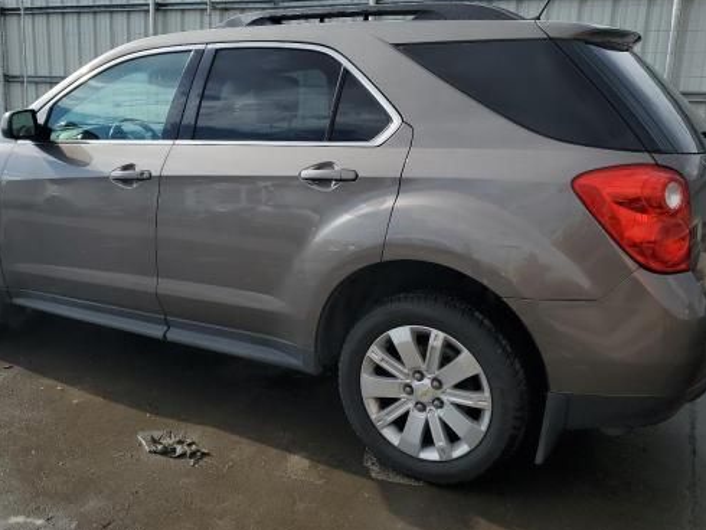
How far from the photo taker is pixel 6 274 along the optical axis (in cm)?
383

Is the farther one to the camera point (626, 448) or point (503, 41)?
point (626, 448)

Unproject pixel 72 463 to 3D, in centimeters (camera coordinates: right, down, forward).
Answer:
(-120, 85, 296)

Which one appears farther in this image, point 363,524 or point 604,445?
point 604,445

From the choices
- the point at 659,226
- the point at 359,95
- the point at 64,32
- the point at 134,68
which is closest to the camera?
the point at 659,226

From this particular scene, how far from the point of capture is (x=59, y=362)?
4024 mm

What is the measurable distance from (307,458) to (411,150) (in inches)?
56.0

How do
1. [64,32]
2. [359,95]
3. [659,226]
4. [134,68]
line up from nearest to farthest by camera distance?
[659,226] → [359,95] → [134,68] → [64,32]

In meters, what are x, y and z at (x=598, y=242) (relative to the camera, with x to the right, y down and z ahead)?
(0.83, -0.08, 2.38)

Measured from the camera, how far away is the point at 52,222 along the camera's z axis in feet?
11.7

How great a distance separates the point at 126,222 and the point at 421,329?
157 cm

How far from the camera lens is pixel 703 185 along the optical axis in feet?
8.29

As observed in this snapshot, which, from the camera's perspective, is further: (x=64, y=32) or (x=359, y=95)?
(x=64, y=32)

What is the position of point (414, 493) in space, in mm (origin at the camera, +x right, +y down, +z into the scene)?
(243, 913, 2831)

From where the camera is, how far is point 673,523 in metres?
2.70

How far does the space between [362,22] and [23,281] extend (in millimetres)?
2343

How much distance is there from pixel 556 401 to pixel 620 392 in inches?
8.5

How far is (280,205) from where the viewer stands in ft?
9.51

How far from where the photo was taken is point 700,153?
264 centimetres

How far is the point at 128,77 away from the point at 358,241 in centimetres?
167

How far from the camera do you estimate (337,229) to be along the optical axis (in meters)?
2.77

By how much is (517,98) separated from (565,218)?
499 millimetres

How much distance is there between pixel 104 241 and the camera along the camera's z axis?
342 cm
